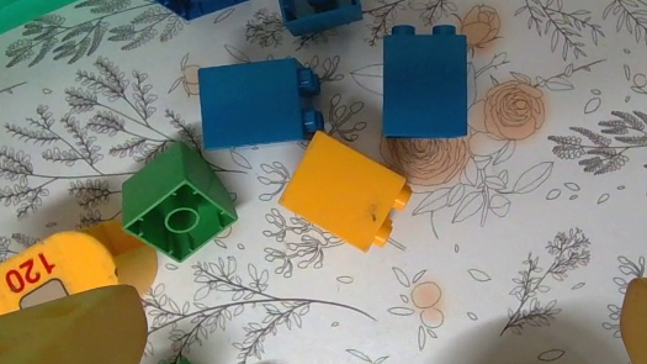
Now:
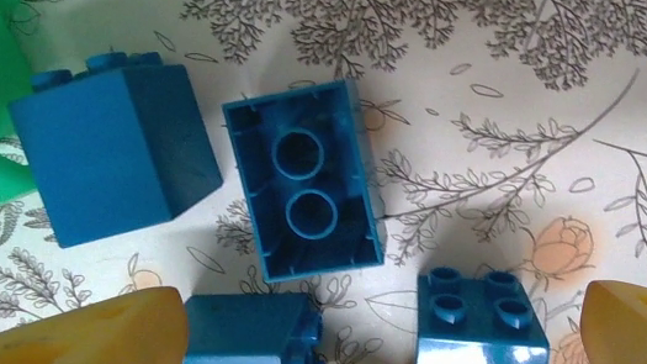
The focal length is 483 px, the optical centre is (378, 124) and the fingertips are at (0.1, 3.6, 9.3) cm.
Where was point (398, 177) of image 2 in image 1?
out of view
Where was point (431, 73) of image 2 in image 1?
out of view
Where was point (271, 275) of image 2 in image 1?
[288, 21]
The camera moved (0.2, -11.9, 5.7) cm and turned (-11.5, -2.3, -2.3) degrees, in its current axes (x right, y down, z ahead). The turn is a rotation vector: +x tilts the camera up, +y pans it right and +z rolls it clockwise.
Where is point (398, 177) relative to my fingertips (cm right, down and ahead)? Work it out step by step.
Same point in image 1: out of view, so can't triangulate
Depth by eye ≈ 14.2 cm
Right of the camera = (x − centre x) × depth / focal length = (398 − 378) × 14.2 / 483 = 0.6 cm
Down from the camera = (y − centre y) × depth / focal length = (177 − 124) × 14.2 / 483 = 1.6 cm
Offset = (right, down, depth) − fingertips = (0.6, 1.6, 14.2) − (0.1, 3.6, 9.3) = (0.5, -2.0, 4.9) cm
Would closing now pinch that exact spot? no
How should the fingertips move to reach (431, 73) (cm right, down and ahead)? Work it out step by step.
Same point in image 1: out of view, so can't triangulate
Depth by eye ≈ 13.7 cm
Right of the camera = (x − centre x) × depth / focal length = (431 − 378) × 13.7 / 483 = 1.5 cm
Down from the camera = (y − centre y) × depth / focal length = (73 − 124) × 13.7 / 483 = -1.4 cm
Offset = (right, down, depth) − fingertips = (1.5, -1.4, 13.7) − (0.1, 3.6, 9.3) = (1.4, -5.0, 4.4) cm
Would closing now pinch that exact spot? no
